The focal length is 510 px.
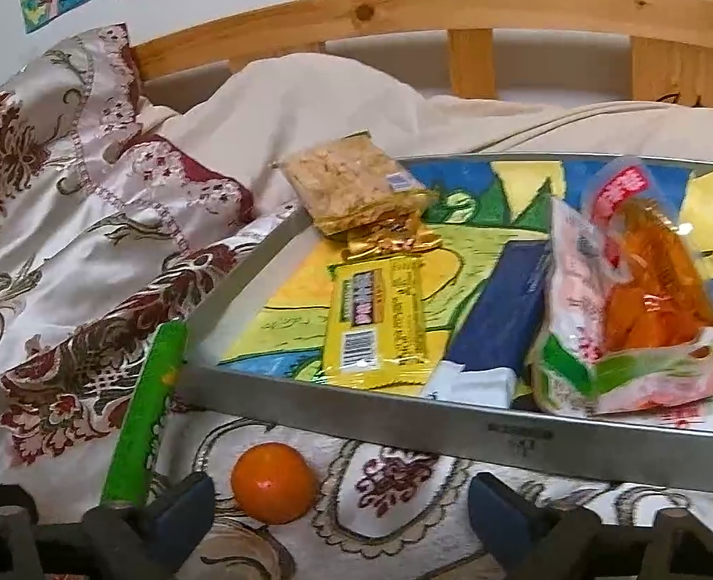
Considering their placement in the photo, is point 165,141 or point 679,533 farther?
point 165,141

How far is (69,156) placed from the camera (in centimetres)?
45.0

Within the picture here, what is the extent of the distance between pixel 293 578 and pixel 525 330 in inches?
5.89

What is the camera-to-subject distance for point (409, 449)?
0.673 feet

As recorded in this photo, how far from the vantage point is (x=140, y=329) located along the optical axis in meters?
0.291

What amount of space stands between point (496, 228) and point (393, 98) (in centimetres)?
19.5

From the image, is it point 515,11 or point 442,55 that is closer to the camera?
point 515,11

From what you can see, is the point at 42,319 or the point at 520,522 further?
the point at 42,319

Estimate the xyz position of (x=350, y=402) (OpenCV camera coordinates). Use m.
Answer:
(-0.002, 0.044, 0.200)

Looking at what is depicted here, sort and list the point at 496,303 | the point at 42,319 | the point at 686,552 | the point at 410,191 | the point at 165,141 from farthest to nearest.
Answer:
1. the point at 165,141
2. the point at 410,191
3. the point at 42,319
4. the point at 496,303
5. the point at 686,552

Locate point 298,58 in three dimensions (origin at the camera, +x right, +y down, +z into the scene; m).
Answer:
(-0.058, -0.245, 0.498)

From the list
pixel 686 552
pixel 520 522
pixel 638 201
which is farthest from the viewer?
pixel 638 201

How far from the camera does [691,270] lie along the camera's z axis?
0.584 feet

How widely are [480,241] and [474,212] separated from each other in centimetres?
4.0

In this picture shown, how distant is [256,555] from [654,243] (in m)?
0.201

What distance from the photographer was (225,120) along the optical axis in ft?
1.559

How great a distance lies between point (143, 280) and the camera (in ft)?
1.174

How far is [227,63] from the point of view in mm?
579

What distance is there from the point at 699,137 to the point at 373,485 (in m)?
0.374

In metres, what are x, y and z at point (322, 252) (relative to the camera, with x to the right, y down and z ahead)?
(-0.024, -0.027, 0.362)

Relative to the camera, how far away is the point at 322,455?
21.5cm

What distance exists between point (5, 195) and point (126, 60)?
10.04 inches

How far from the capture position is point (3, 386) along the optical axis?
0.737 feet
